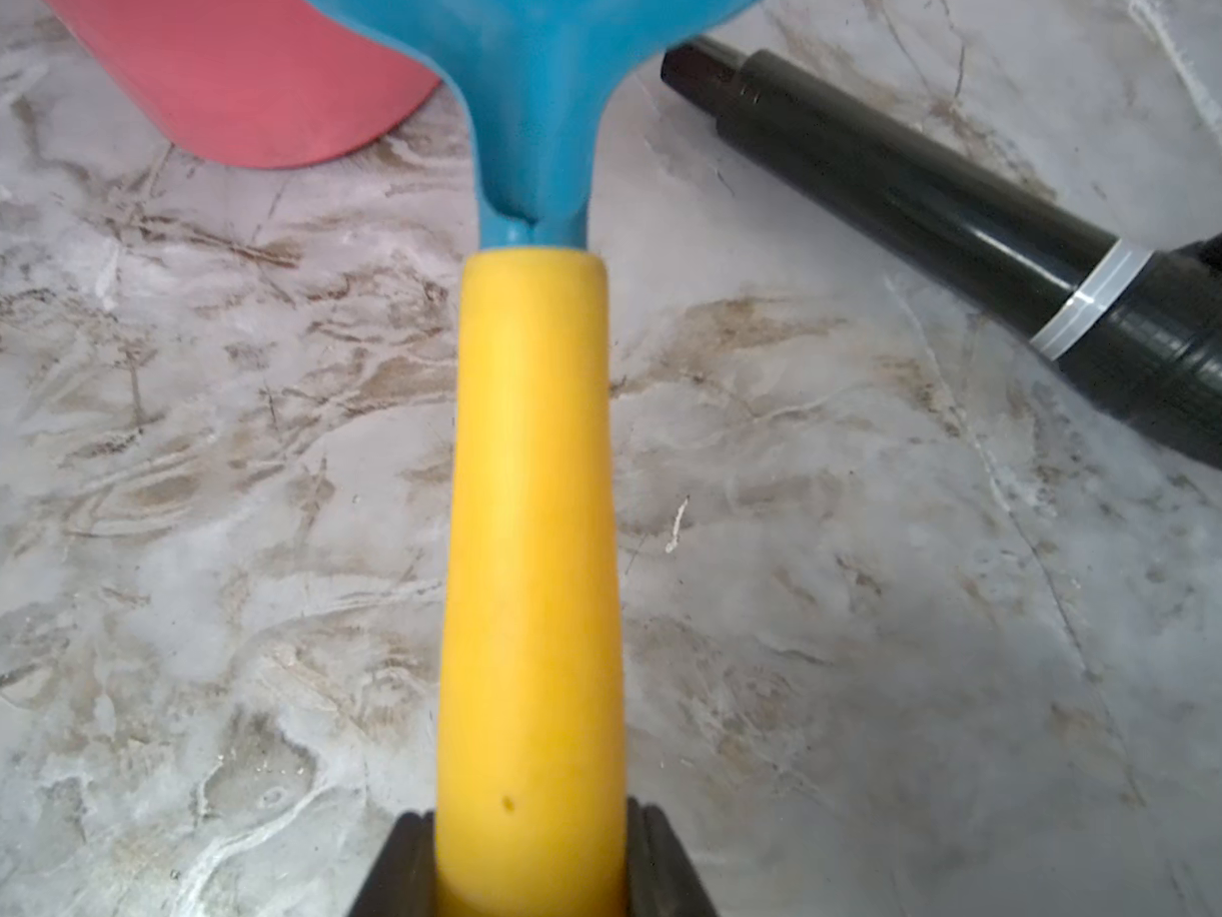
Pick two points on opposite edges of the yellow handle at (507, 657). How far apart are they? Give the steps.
Actual size ≈ 2.0 cm
Edges: (441, 657), (621, 657)
Size in pixels = 621 − 441 = 180 px
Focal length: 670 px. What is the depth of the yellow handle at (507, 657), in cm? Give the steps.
Distance = focal length × actual size ÷ size in pixels = 670 × 2.0 ÷ 180 = 7.4 cm
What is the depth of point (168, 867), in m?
0.205
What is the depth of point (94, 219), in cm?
29.4
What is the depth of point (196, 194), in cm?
29.2
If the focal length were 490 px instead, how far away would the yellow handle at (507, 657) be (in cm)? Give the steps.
Distance = focal length × actual size ÷ size in pixels = 490 × 2.0 ÷ 180 = 5.4 cm
